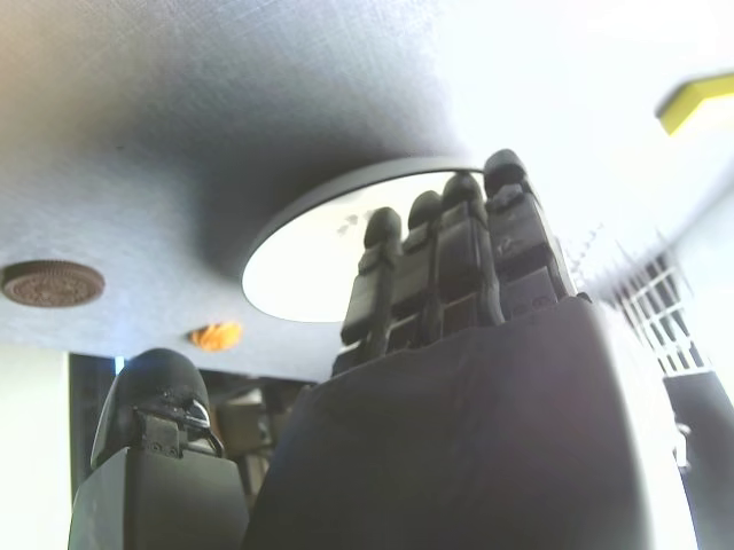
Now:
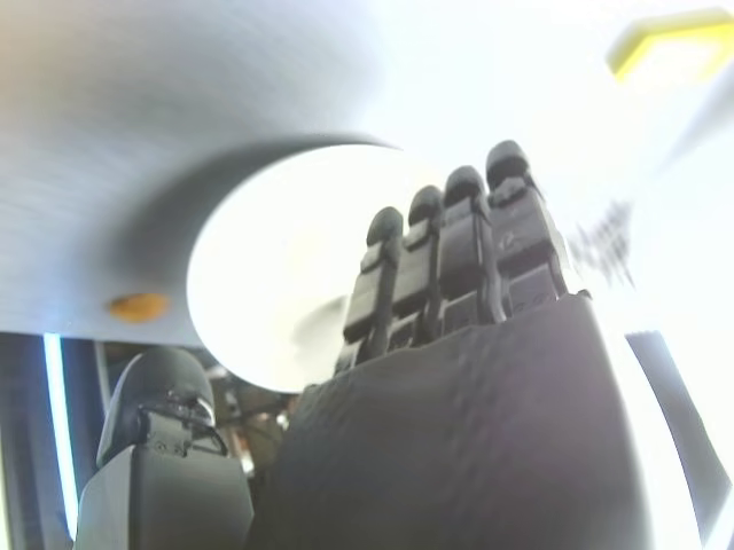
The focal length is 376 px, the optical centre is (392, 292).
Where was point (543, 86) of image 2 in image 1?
[596, 141]
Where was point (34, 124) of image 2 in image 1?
[173, 187]
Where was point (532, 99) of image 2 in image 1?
[586, 152]
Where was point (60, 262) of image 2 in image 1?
[161, 297]
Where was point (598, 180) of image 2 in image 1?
[646, 220]
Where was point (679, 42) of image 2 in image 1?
[727, 100]
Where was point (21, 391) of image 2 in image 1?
[93, 410]
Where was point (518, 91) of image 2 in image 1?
[573, 146]
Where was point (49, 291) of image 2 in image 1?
[146, 321]
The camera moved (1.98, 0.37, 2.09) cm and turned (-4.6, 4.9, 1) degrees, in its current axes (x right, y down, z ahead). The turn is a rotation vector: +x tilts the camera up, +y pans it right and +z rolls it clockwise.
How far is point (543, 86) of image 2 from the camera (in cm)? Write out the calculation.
Match in image 1: (596, 141)
Lens distortion: small
With the camera's turn undone = (596, 141) rotated by (4.6, -4.9, -1) degrees = (560, 109)
Disparity in y = 109 - 86 = 23 px
Pixels from centre = 109 - 292 = -183 px
Depth = (focal length * move down - pixels from centre * move ahead) / disparity = (376 * 0.37 - (-183) * 2.09) / 23 = (139.12 - (-382.47)) / 23 = 521.59 / 23 = 22.7 cm
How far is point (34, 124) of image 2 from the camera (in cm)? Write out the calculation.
Match in image 1: (173, 187)
Lens distortion: too large to triangulate
Depth by eye ~ 14.1 cm
